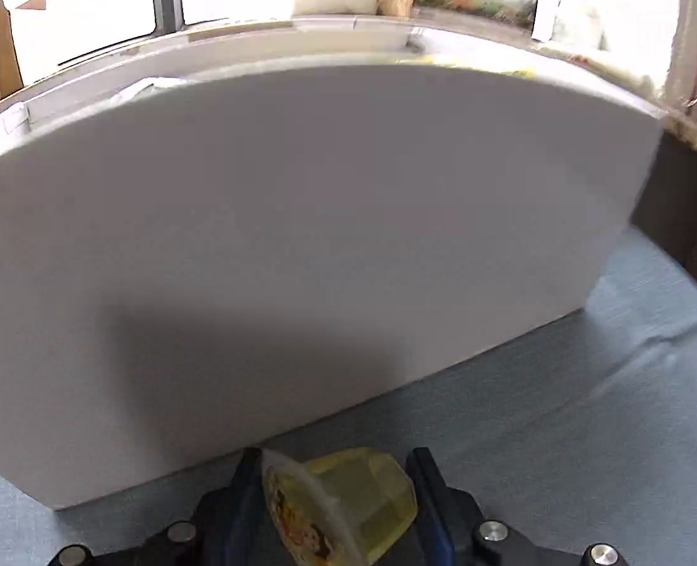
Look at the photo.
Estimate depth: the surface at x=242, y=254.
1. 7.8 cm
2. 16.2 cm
1.

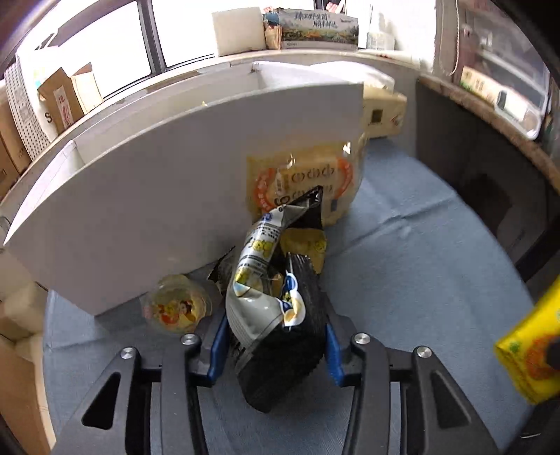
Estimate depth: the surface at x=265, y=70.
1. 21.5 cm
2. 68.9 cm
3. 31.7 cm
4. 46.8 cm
1.

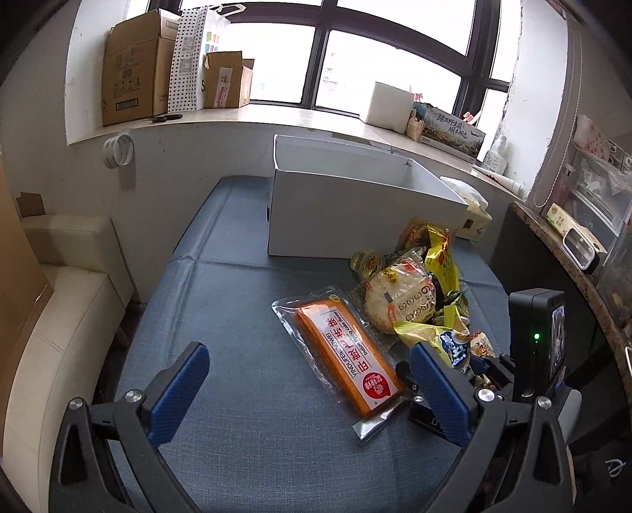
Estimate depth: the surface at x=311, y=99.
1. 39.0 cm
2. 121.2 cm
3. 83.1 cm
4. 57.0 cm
3.

